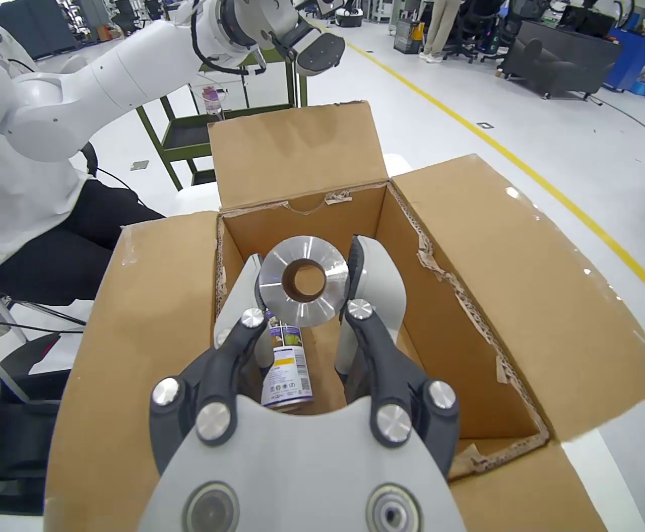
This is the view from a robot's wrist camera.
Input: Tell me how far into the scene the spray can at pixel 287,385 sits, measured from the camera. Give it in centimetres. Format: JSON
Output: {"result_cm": 26.1}
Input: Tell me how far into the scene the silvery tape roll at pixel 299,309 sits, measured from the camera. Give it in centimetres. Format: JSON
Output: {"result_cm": 10.6}
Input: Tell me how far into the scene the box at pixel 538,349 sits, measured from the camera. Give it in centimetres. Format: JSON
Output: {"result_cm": 17.1}
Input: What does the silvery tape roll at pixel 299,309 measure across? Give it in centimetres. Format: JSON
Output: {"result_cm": 4.0}
